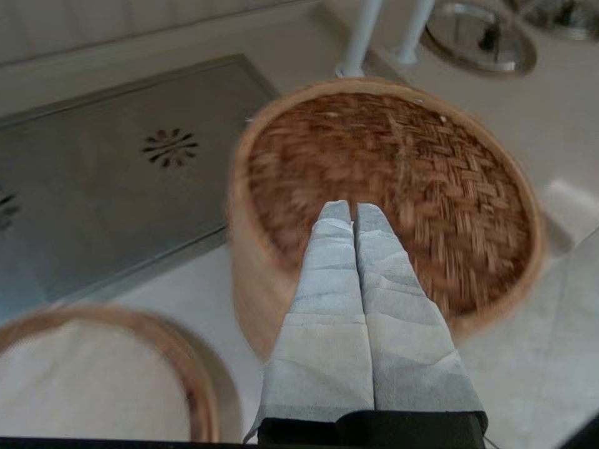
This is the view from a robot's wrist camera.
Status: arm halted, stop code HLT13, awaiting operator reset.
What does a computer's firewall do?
Filters network traffic

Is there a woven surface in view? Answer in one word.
Yes

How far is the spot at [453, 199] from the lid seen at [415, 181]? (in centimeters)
Estimated: 3.8 centimetres.

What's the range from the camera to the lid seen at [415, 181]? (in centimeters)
The depth is 36.6 centimetres.

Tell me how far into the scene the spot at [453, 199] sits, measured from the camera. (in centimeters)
Somewhere near 35.5 centimetres.

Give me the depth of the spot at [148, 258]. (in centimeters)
It's 55.2 centimetres away.

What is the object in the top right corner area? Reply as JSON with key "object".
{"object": "metal pot lid"}

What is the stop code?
The stop code is HLT13.

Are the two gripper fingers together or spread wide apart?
The two gripper fingers are close together.

